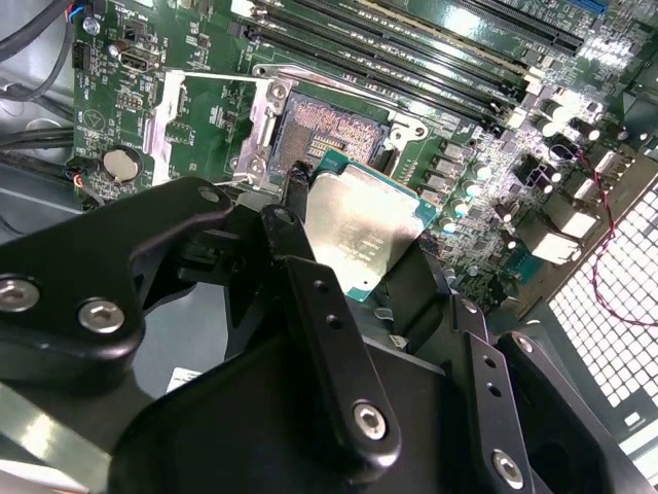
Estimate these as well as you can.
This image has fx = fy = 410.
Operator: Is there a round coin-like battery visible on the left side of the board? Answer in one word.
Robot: Yes
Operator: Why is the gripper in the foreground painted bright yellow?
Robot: The gripper isn't yellow; it is black with silver screws.
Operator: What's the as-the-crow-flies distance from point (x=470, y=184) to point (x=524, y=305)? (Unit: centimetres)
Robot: 9.6 centimetres
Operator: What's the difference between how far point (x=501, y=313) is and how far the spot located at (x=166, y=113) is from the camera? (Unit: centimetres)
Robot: 10.2 centimetres
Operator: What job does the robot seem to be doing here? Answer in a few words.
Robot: Installing or removing a computer processor
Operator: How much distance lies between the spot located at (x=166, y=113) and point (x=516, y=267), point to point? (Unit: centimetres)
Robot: 24.1 centimetres
